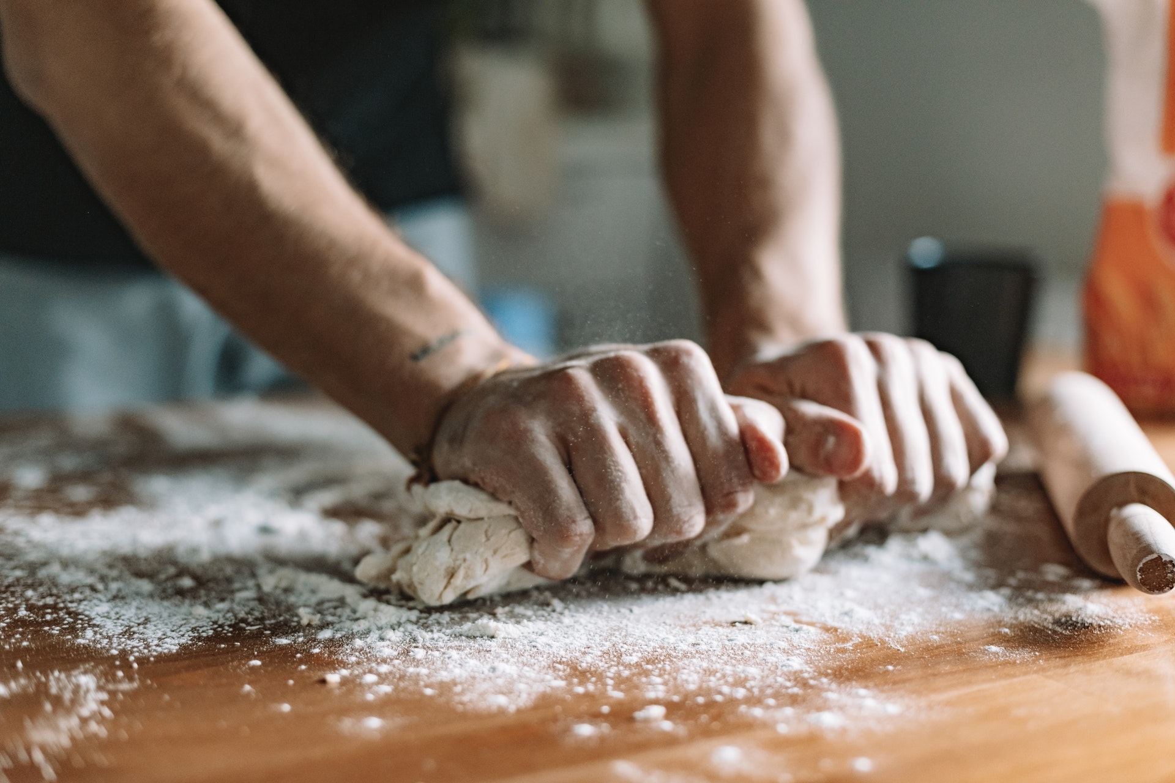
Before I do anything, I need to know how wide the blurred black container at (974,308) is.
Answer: 88 mm.
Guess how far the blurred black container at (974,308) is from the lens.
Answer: 697 mm.
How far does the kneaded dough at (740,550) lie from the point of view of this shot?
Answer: 436 mm.
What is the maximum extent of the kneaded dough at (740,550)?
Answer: 195 mm.
